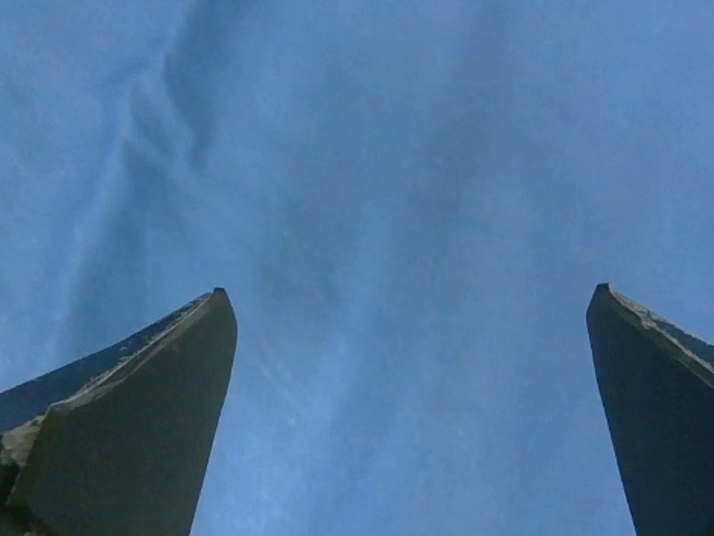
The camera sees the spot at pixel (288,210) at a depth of 0.218m.
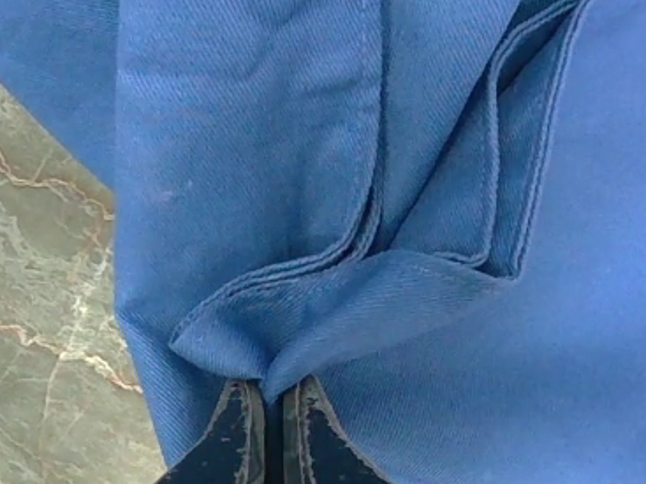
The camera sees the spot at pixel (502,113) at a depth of 0.195m.
